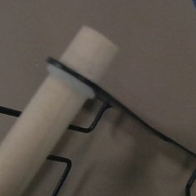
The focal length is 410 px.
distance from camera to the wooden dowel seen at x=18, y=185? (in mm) 145mm
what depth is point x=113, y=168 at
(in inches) 11.5in
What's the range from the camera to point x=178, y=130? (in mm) 287mm
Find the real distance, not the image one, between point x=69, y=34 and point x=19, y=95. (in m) 0.061m
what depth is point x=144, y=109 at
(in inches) 11.7in
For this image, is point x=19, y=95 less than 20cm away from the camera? nope
